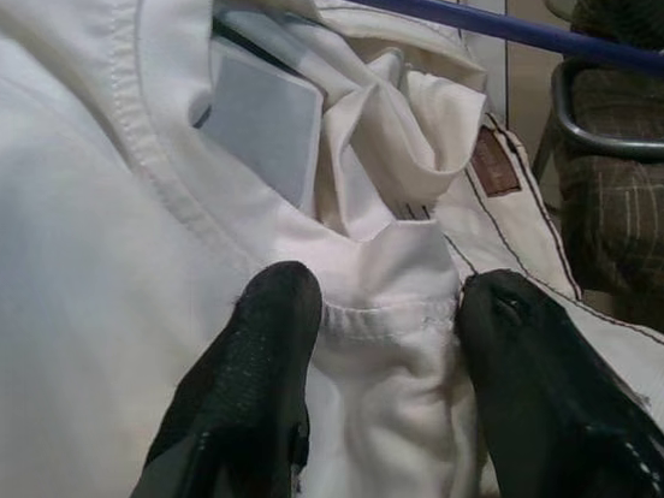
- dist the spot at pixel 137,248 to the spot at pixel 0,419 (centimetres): 3.8
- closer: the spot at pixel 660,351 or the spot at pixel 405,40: spot at pixel 660,351
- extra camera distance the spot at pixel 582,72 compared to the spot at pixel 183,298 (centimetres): 59.9
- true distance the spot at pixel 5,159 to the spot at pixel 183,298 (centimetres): 4.7
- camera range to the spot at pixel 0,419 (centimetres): 8.5
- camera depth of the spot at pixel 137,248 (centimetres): 10.4
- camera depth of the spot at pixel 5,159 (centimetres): 10.3
